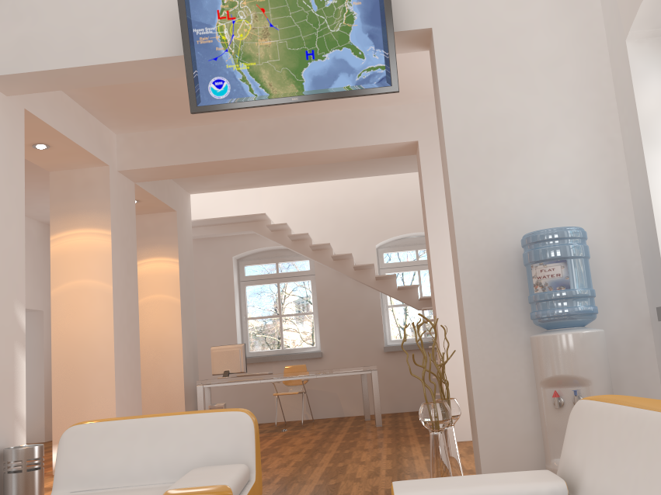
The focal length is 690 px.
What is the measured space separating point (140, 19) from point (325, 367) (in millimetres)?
6898

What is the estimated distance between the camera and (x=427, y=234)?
6.91m

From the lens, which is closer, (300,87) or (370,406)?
(300,87)

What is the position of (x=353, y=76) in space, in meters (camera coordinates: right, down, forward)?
(0.15, -1.12, 4.50)

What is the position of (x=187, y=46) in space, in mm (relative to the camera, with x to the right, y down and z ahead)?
(-939, -1320, 4535)

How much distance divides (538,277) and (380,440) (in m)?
3.77

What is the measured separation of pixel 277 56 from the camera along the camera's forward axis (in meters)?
4.51

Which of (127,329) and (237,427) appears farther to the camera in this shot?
(127,329)

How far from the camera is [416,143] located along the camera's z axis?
7.12 m

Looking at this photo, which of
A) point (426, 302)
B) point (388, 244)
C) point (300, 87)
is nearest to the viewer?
point (300, 87)

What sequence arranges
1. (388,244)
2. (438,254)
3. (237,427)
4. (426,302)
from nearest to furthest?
1. (237,427)
2. (438,254)
3. (426,302)
4. (388,244)

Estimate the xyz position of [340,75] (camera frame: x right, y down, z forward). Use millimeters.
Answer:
(67, -1126, 4502)

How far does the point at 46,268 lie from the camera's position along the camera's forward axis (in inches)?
434

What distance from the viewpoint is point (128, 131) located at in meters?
7.24

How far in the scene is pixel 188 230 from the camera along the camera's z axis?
31.9ft

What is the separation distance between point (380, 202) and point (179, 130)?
14.6 ft

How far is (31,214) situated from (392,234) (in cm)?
551

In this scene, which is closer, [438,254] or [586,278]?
[586,278]

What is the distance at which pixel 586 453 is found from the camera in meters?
2.12

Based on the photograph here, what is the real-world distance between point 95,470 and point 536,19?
378 centimetres

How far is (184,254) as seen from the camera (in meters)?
9.42

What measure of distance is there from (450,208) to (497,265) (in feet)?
1.59

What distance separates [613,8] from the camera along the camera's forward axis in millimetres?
4312
